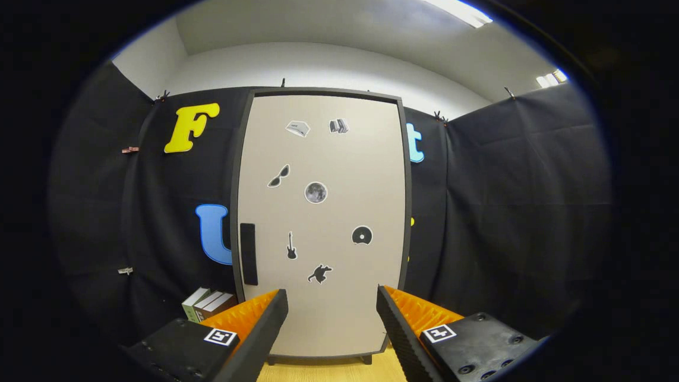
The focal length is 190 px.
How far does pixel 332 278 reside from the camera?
0.34 metres

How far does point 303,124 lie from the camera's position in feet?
1.24

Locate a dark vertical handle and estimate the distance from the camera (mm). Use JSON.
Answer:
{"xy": [248, 253], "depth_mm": 321}

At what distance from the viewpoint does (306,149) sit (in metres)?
0.37

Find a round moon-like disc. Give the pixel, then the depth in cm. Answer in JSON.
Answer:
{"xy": [316, 192], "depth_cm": 36.0}

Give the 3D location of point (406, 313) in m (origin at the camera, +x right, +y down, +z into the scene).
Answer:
(0.043, 0.086, 0.093)

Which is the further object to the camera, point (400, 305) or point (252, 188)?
point (252, 188)

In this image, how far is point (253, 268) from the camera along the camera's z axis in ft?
1.04

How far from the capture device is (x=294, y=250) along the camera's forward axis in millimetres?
337

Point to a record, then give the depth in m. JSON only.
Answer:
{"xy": [362, 235], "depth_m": 0.359}

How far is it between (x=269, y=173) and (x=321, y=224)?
0.483 ft

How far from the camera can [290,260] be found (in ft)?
1.09

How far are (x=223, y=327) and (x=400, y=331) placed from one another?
0.10 metres

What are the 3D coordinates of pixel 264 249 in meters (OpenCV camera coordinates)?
(-0.141, 0.123, 0.329)

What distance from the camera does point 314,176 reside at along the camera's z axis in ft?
1.20

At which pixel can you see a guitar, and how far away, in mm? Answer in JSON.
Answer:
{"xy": [290, 249], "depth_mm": 337}

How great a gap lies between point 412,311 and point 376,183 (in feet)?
1.00

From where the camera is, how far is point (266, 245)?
331 millimetres

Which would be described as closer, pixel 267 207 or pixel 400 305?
pixel 400 305

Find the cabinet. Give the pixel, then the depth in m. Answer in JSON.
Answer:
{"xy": [321, 223], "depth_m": 0.352}

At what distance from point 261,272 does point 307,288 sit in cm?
9.7
